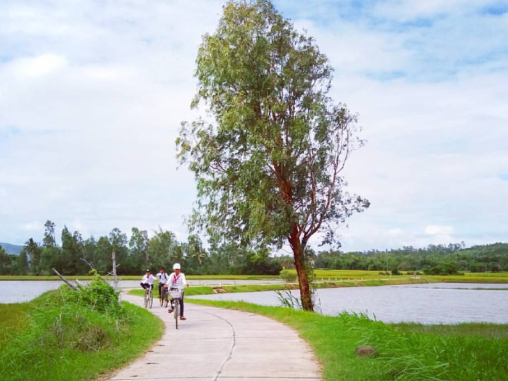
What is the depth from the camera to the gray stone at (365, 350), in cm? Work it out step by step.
Edge pixels: (355, 351), (376, 351)
True size across the line of sight: about 34.6 cm
Size in the image = 376 - 355 = 21 px
Focal length: about 580 px
Distance from the camera = focal length * true size / size in the image = 580 * 34.6 / 21 = 955.6 cm
